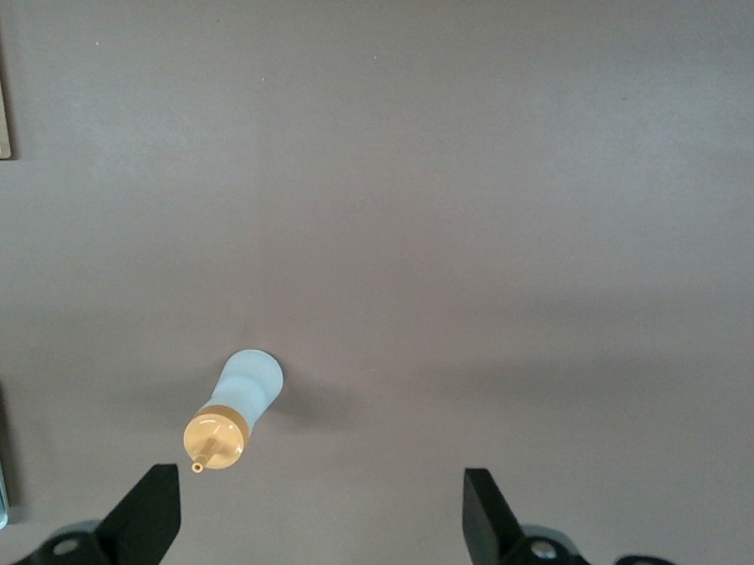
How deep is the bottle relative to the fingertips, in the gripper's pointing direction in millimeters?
Approx. 329 mm.

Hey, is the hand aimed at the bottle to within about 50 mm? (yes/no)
No.

